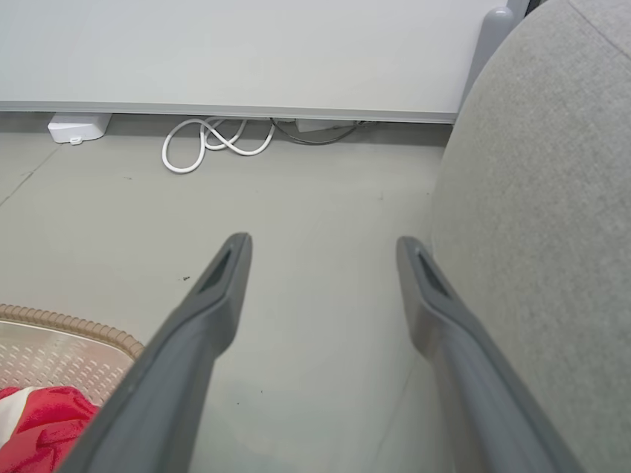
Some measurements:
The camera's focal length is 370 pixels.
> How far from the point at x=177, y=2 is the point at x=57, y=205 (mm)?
Approx. 360 mm
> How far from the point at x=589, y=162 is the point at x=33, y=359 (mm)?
Approx. 415 mm
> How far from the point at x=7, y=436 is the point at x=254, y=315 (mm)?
Approx. 243 mm
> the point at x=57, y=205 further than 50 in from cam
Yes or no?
No
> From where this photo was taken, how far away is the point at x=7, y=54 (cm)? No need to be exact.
Approx. 58 cm
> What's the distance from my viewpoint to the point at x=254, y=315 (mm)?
Approx. 447 mm
